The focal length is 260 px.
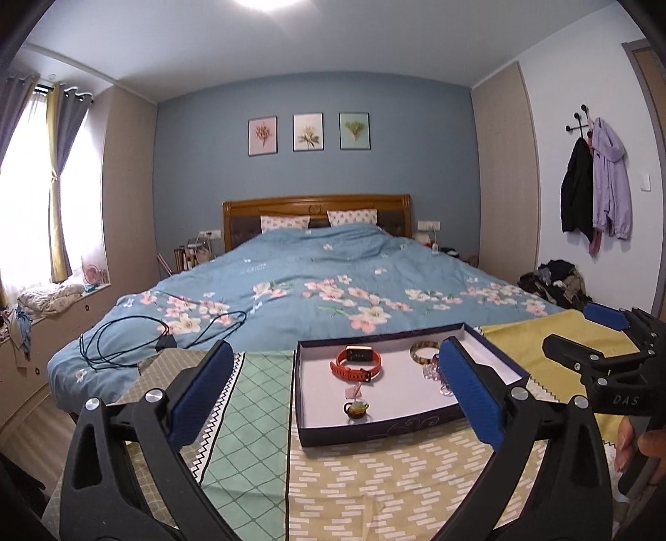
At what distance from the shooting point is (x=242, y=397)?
288mm

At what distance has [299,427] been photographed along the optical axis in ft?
0.69

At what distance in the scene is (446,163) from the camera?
7.645 feet

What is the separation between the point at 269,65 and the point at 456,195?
2319 mm

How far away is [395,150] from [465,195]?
2.894ft

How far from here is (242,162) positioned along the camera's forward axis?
88.72 inches

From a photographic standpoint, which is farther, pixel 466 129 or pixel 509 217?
pixel 466 129

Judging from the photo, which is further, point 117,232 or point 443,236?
point 443,236

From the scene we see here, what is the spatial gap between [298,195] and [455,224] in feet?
5.35

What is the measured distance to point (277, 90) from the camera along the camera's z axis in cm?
210.1

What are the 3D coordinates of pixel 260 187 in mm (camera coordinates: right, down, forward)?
(-726, -775, 2318)

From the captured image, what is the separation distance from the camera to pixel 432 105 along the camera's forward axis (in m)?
2.19

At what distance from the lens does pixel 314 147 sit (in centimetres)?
225.5

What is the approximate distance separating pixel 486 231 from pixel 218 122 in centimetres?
304.0

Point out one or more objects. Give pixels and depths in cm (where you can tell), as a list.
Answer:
- blue floral bed (333, 283)
- brown bangle (424, 348)
- green ring (356, 409)
- dark box tray (374, 435): 22.1 cm
- patterned cloth (374, 478): 17.4 cm
- orange watch (356, 362)

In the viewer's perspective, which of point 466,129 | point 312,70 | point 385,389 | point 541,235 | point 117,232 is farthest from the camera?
point 466,129

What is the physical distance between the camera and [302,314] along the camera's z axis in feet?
2.17

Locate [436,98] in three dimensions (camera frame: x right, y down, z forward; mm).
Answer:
(1082, -1831, 2166)
